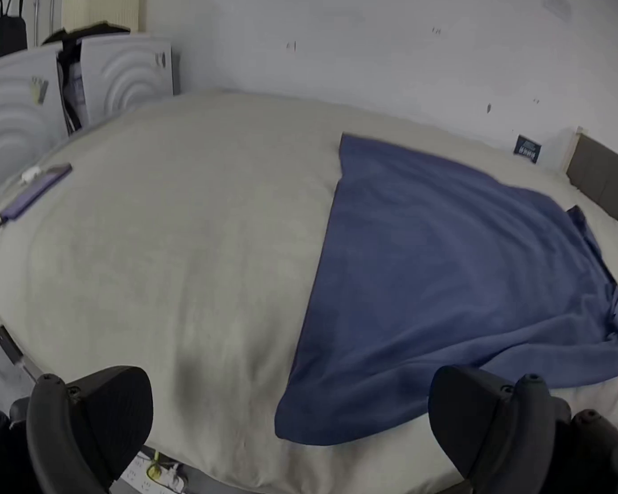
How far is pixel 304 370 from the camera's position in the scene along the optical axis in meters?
0.151

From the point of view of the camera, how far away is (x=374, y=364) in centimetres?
15.0

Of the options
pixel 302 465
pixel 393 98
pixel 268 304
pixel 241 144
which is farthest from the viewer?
pixel 393 98

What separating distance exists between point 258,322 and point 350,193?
0.672 ft

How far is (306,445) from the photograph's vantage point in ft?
0.387

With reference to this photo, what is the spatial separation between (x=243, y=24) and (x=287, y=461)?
1.457 metres

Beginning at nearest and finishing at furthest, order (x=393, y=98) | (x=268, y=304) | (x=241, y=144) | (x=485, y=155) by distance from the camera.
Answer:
(x=268, y=304), (x=241, y=144), (x=485, y=155), (x=393, y=98)

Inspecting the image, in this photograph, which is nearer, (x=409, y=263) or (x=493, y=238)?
(x=409, y=263)

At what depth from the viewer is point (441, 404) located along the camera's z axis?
0.231ft

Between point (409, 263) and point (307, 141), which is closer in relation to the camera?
point (409, 263)

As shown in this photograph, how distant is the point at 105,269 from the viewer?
0.592 ft

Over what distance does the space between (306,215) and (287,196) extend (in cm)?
4.3

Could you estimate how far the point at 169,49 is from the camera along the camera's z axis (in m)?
0.862

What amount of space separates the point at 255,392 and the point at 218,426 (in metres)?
0.032

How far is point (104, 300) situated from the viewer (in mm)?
158

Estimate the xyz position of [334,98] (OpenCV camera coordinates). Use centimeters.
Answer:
(12.9, -70.2, 106.7)

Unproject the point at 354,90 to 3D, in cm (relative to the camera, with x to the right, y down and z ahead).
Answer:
(22.2, -72.7, 102.6)

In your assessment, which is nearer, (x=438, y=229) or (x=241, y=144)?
(x=438, y=229)

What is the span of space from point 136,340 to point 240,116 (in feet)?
1.940

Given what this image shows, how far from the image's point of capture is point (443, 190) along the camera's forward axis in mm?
357

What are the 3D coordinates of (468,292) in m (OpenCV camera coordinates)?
(0.147, 0.041, 0.202)

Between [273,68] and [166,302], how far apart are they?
1.241m

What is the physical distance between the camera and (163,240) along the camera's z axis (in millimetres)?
216
